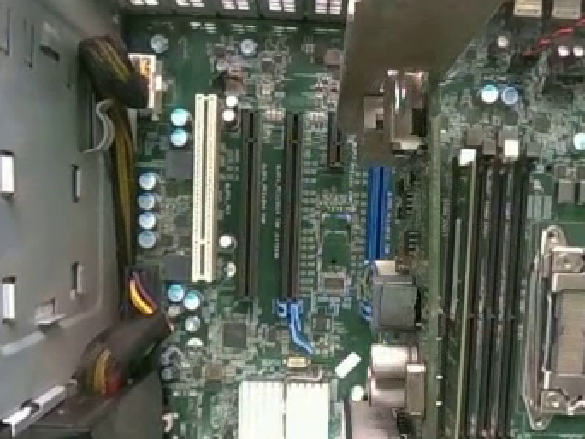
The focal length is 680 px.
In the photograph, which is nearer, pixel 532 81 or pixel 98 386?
pixel 98 386

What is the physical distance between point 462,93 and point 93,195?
17.5cm

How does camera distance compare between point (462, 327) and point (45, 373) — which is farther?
point (462, 327)

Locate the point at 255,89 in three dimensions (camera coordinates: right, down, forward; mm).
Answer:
(-17, -60, 327)

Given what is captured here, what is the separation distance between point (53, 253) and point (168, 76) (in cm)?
11.6

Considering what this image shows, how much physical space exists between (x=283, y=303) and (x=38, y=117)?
0.141 metres

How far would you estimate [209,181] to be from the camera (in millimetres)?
316

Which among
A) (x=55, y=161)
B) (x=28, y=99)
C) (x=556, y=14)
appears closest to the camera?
(x=28, y=99)

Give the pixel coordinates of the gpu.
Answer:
(385, 386)

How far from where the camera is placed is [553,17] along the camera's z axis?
1.017ft

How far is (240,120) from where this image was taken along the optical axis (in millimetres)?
325

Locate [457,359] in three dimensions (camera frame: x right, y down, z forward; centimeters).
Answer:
(8.0, 6.8, 31.6)

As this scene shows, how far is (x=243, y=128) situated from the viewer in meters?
0.322

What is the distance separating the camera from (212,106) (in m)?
0.316

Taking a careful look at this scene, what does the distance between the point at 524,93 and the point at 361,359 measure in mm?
150

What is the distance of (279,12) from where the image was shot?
0.317 m

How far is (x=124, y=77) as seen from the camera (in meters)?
0.263

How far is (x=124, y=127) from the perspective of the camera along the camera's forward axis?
304 millimetres
